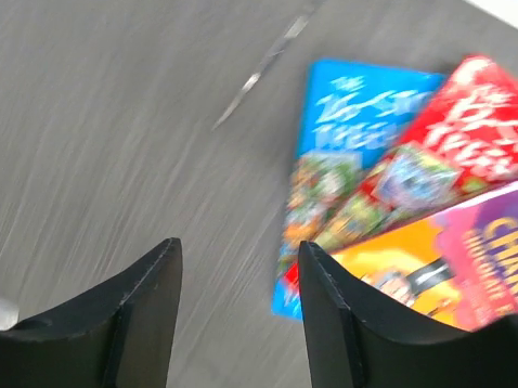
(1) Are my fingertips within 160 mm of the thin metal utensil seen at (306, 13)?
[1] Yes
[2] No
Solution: 2
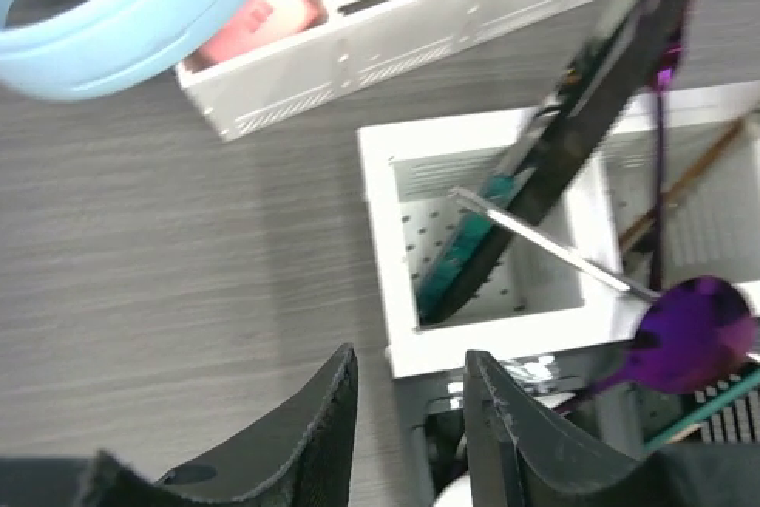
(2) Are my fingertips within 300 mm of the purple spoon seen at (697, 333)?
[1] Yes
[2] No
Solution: 1
